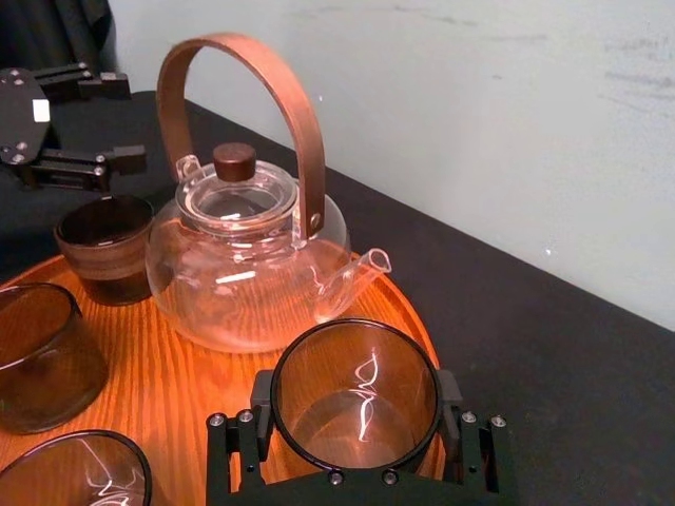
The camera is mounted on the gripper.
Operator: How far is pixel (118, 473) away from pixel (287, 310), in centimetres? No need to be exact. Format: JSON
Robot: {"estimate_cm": 12}
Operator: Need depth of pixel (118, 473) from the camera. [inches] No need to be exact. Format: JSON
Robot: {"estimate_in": 8}
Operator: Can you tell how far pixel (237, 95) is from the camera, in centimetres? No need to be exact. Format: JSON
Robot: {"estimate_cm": 61}
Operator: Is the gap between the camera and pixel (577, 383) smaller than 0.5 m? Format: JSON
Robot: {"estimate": true}
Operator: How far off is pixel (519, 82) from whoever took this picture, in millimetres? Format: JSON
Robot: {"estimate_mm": 328}
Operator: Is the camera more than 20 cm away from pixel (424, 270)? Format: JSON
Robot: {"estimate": true}
